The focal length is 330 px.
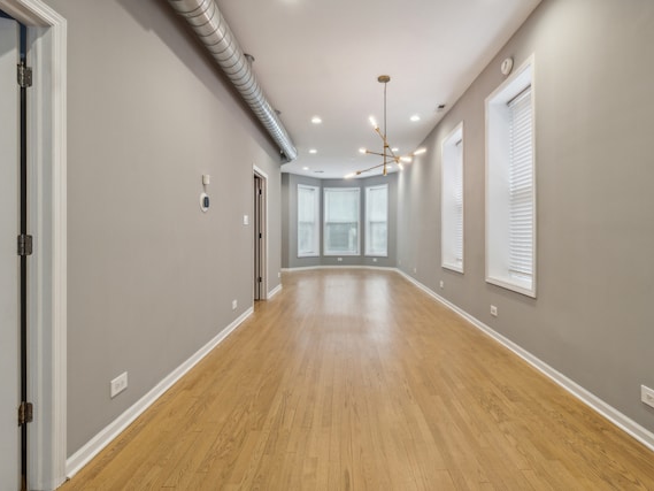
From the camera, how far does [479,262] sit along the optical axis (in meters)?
4.19

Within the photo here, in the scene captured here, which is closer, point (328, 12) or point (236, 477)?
point (236, 477)

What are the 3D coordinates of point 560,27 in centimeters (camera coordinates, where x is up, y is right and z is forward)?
(174, 187, 256)

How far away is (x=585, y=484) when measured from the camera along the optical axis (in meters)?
1.51

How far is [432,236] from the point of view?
6.59 meters

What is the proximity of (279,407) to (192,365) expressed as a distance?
1.18m

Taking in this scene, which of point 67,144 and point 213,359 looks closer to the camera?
point 67,144

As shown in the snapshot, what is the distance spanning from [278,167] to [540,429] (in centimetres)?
627

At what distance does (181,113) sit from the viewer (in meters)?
2.85

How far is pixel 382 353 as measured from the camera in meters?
3.31

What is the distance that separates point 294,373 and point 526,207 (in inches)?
112

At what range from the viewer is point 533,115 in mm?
2939

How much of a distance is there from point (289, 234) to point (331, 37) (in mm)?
7702

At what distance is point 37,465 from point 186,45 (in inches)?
120

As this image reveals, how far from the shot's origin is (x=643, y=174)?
1826 millimetres

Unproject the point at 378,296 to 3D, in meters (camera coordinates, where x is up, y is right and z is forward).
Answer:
(-1.01, 1.04, 6.54)

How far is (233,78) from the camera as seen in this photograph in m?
3.53

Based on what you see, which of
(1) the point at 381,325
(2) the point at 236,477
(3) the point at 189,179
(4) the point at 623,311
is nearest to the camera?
(2) the point at 236,477

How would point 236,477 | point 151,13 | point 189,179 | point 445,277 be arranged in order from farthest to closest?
point 445,277
point 189,179
point 151,13
point 236,477

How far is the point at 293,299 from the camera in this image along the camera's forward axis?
6189mm

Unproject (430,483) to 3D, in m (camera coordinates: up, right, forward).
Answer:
(-1.13, 0.49, 1.55)

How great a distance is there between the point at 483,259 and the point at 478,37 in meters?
2.46

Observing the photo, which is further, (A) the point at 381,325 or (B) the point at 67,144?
(A) the point at 381,325
